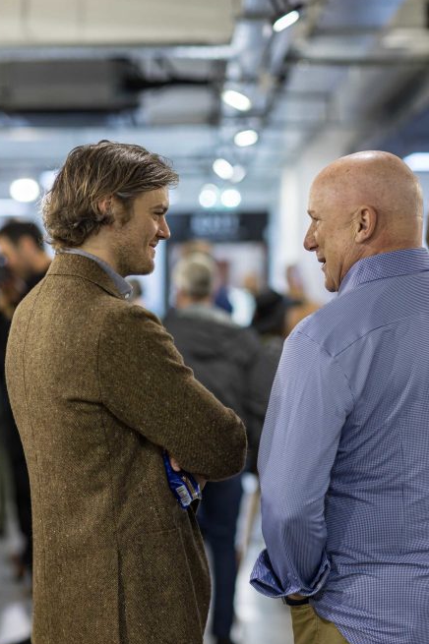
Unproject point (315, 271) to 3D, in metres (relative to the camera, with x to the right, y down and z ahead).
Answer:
(1.33, -0.66, 11.83)

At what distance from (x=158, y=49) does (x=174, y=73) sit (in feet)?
11.2

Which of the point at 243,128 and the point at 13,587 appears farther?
the point at 243,128

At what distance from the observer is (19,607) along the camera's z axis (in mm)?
4711

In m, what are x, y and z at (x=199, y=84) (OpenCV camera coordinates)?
(-0.13, -2.04, 7.65)

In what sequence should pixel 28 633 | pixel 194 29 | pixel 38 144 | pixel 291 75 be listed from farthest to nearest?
pixel 38 144, pixel 291 75, pixel 194 29, pixel 28 633

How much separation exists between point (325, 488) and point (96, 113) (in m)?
6.34

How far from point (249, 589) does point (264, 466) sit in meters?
3.65

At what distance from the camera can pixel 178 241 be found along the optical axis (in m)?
14.3

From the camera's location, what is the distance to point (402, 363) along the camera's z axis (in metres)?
1.51

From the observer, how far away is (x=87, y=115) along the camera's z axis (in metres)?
7.52

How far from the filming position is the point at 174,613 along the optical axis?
5.39 ft

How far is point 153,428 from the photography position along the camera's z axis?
159cm

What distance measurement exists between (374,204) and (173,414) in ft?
1.69

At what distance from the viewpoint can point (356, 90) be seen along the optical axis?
30.5 ft

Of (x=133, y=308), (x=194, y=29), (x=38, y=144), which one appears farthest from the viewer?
(x=38, y=144)

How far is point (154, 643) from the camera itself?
5.31 ft

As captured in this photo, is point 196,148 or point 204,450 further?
point 196,148

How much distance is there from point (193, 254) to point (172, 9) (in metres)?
1.71

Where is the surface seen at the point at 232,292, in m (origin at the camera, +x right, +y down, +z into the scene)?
(0.30, -0.49, 14.96)

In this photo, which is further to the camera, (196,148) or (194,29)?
(196,148)

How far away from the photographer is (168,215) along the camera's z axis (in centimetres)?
1426

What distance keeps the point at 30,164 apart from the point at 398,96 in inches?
299
